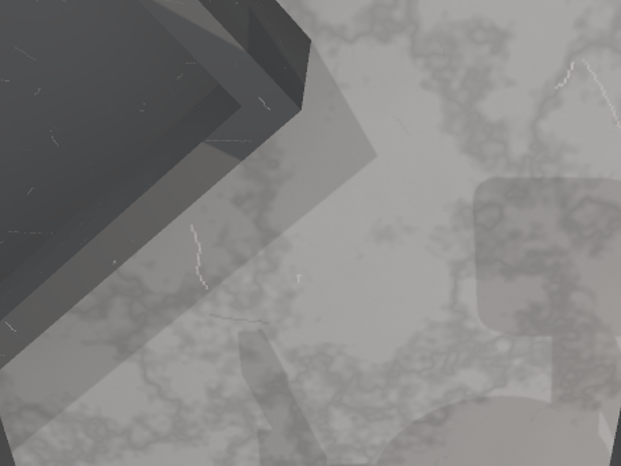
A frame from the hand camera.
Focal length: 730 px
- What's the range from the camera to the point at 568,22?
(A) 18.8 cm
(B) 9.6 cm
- A
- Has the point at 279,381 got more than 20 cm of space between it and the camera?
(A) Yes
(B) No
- A
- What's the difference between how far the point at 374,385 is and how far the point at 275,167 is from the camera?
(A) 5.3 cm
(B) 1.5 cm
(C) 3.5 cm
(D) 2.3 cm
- C
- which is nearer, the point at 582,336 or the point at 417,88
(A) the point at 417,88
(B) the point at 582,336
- A
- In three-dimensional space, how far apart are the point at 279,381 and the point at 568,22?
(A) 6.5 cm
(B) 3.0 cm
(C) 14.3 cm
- C
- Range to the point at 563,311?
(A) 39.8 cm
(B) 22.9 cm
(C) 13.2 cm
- B
